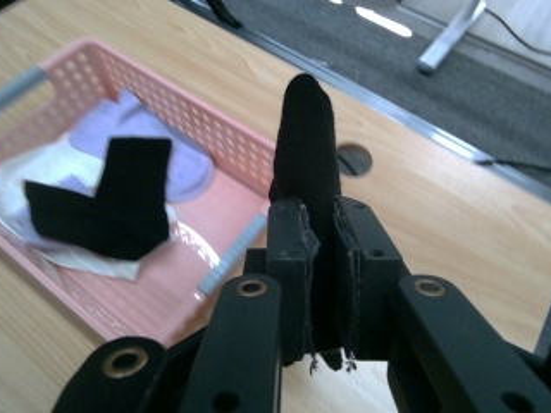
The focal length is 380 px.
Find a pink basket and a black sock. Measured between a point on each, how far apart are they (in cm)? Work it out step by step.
Pink basket: pixel (123, 307), depth ≈ 35.3 cm
Black sock: pixel (112, 222), depth ≈ 36.1 cm
Gap in the image plane ≈ 8.1 cm
Depth gap = 36.1 − 35.3 = 0.8 cm
Total distance = √(gap in the image plane² + depth gap²) = √(8.1² + 0.8²) = 8.1 cm
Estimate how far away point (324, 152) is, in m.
0.13
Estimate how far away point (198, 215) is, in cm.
39.9
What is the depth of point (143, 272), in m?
0.37
